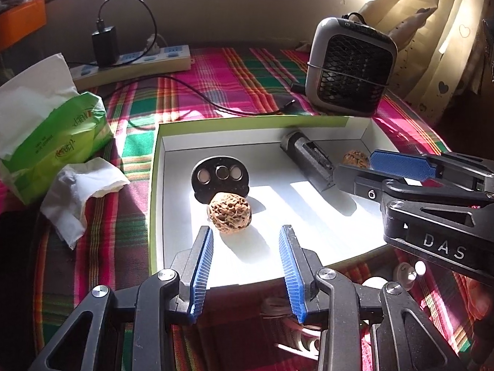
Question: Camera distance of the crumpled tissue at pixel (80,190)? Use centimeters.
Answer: 14.6 centimeters

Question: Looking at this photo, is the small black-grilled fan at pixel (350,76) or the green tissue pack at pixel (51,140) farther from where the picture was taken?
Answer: the small black-grilled fan

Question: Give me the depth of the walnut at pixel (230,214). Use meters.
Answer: 0.149 meters

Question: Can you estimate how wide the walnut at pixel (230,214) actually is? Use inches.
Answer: 1.2 inches

